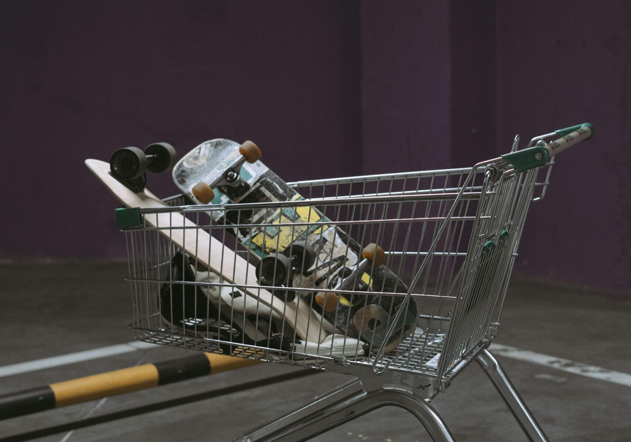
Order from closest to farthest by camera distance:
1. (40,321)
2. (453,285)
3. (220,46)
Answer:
(453,285) → (40,321) → (220,46)

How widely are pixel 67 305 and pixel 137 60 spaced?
215cm

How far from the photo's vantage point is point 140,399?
2.64 m

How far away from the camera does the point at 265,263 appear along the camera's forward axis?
1.57 metres

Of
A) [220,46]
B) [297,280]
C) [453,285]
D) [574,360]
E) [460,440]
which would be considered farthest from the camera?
[220,46]

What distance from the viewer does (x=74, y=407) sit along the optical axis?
256 centimetres

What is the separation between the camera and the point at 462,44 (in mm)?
4758

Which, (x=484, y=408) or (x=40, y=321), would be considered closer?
(x=484, y=408)

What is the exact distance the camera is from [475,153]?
16.0 ft

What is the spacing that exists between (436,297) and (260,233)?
0.64m

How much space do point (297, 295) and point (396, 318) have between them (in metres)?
0.36

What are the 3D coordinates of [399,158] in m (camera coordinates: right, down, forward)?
(0.62, -0.46, 5.05)

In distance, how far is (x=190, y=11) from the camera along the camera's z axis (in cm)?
542

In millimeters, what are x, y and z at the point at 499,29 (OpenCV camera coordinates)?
(1317, -1368, 4895)

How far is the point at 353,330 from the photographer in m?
1.79

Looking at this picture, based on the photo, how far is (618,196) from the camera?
14.4 ft

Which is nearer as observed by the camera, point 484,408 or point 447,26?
point 484,408

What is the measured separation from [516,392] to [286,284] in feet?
2.30

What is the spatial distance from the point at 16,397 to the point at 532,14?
399 cm

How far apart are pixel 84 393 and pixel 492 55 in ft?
12.2

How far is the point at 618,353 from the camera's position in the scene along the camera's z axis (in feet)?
10.4

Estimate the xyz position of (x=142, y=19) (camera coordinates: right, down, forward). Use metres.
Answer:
(-1.35, -1.58, 5.38)

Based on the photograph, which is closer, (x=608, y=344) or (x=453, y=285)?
(x=453, y=285)
